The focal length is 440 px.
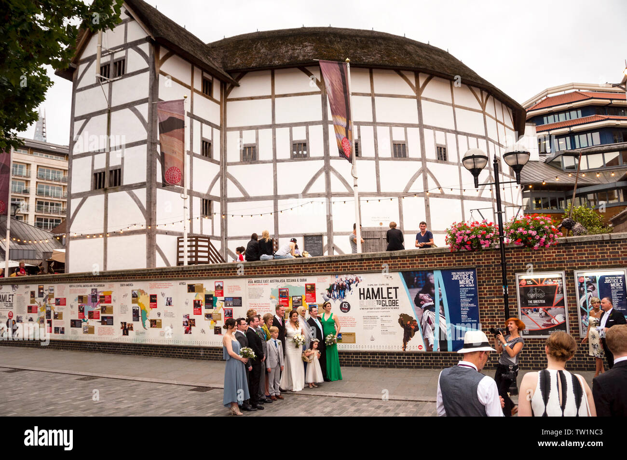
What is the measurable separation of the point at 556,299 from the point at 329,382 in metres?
5.60

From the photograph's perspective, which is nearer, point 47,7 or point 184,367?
point 47,7

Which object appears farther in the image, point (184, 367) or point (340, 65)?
point (340, 65)

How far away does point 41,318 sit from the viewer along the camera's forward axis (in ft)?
55.7

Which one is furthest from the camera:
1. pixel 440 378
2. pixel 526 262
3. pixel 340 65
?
pixel 340 65

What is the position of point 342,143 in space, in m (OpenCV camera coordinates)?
(0.98, -2.93, 14.78)

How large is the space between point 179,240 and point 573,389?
18890mm

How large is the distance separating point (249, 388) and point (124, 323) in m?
8.21

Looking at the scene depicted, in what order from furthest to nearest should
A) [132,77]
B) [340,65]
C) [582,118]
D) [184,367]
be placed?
[582,118] > [132,77] > [340,65] > [184,367]

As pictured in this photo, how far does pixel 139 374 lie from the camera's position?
1141 cm

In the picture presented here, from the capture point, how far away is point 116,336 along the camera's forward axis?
15.0 metres

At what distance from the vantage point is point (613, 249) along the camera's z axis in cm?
979

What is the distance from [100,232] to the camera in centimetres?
2039

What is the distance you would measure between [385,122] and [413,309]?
45.7 feet

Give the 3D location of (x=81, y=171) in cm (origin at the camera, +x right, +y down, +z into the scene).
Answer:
(-1144, -288, 2162)

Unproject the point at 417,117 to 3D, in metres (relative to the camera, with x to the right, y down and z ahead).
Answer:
(5.54, -5.99, 23.33)

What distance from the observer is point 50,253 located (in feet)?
130

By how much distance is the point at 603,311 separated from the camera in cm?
882

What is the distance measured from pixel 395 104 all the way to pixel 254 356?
18293 millimetres

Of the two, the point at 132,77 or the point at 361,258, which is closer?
the point at 361,258

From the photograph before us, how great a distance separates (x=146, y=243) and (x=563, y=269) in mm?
15729

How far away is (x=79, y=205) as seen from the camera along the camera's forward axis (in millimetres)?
21344

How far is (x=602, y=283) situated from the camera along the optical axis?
979 cm
